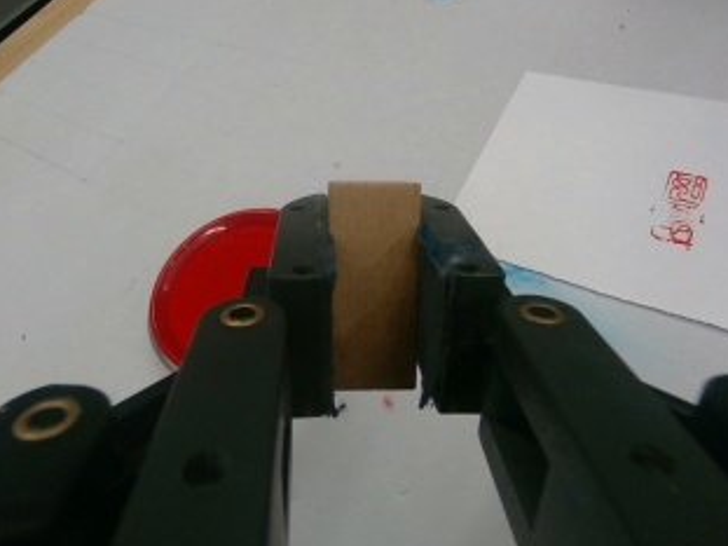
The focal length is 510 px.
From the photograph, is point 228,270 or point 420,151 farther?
point 420,151

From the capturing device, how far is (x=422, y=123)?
0.24 meters

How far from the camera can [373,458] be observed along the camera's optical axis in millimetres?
169

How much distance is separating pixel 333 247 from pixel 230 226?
13.7 centimetres

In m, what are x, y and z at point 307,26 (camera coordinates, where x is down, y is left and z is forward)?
(-0.148, 0.034, 0.304)

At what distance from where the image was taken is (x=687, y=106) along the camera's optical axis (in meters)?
0.22

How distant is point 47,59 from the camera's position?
35.1 centimetres

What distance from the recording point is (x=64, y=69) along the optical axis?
13.31 inches

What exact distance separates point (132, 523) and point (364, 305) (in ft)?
0.19

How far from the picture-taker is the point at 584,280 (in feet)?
0.61

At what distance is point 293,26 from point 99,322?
207 millimetres

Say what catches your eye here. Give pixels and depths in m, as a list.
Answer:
- brown block (375, 282): 0.096 m
- red dish (209, 277): 0.205 m

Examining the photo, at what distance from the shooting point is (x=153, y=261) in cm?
23.3

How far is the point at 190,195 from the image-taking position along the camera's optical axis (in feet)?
0.82

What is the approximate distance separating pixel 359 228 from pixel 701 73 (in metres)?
0.21

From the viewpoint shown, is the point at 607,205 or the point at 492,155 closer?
the point at 607,205

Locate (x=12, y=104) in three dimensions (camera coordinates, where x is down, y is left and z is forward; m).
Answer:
(-0.114, 0.238, 0.330)

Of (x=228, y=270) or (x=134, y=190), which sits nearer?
(x=228, y=270)
